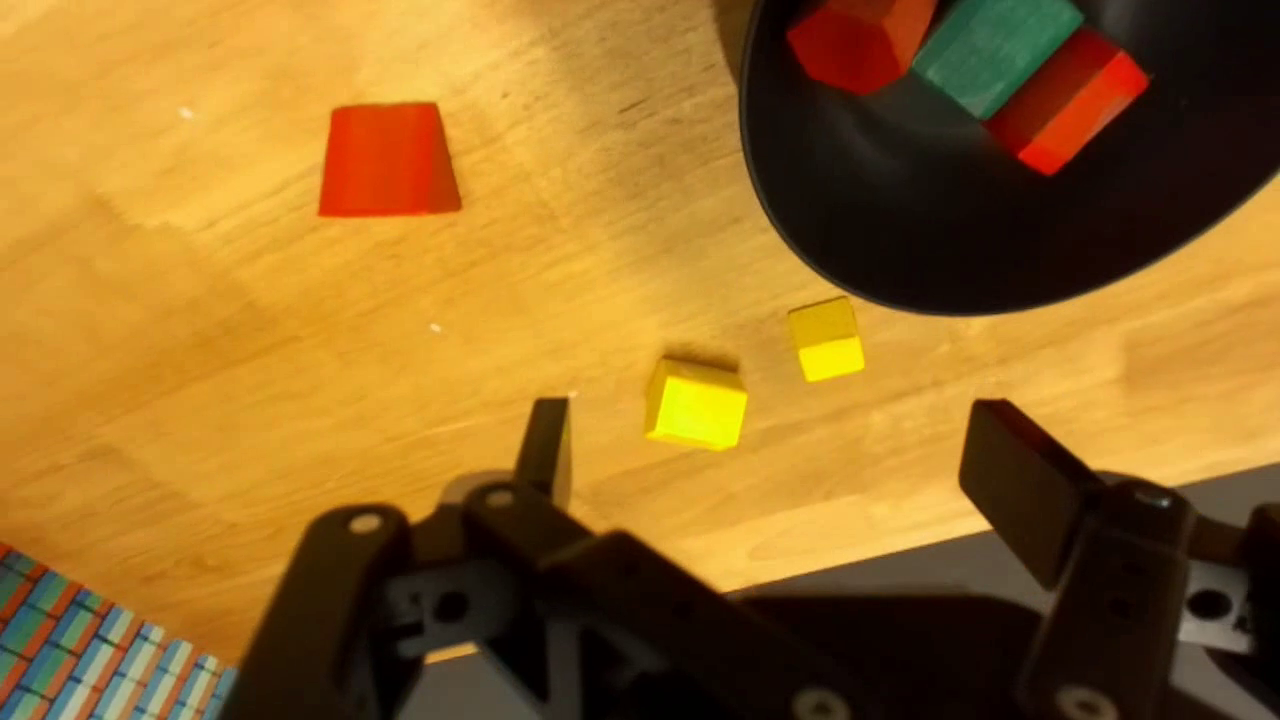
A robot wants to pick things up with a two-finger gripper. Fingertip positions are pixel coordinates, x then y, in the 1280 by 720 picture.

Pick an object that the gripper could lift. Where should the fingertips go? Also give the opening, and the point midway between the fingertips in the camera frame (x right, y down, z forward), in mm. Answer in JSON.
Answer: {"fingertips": [[319, 168], [468, 158]], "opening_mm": 58, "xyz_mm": [-96, -77, 281]}

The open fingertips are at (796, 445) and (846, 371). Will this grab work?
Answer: No

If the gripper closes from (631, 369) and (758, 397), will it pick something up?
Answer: Yes

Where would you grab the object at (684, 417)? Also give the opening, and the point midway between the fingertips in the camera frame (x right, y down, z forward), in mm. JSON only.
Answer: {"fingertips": [[631, 375], [754, 399]], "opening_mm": 64, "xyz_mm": [25, 12, 363]}

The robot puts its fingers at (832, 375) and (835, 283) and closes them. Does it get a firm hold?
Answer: Yes

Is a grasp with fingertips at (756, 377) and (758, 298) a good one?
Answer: No

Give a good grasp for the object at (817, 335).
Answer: [[771, 346], [878, 319]]

